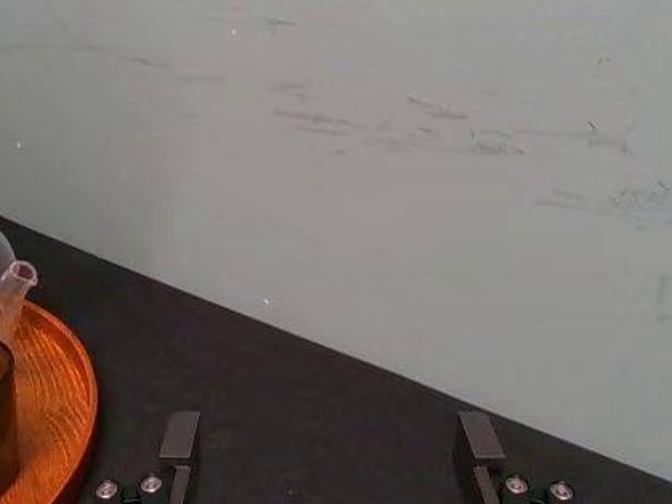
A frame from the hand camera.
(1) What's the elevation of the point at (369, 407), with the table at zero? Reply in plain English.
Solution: The point at (369, 407) is 0.0 centimeters above the table.
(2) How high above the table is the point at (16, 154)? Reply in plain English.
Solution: Measured up from the table, the point at (16, 154) is at 6.6 centimeters.
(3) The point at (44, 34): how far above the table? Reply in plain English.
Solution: The point at (44, 34) is 18.2 centimeters above the table.
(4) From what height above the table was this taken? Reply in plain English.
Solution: The lens's height over the table is 23.1 centimeters.
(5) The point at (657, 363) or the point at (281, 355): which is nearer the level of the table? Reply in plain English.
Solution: The one that's lower is the point at (281, 355).
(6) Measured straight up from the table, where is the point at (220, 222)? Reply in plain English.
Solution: Measured up from the table, the point at (220, 222) is at 6.3 centimeters.
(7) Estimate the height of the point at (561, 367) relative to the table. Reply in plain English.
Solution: Measured up from the table, the point at (561, 367) is at 3.9 centimeters.
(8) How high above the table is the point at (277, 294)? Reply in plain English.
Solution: Measured up from the table, the point at (277, 294) is at 2.0 centimeters.
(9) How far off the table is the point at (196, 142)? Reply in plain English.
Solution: The point at (196, 142) is 12.2 centimeters above the table.
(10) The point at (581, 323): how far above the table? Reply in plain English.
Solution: Relative to the table, the height of the point at (581, 323) is 7.1 centimeters.
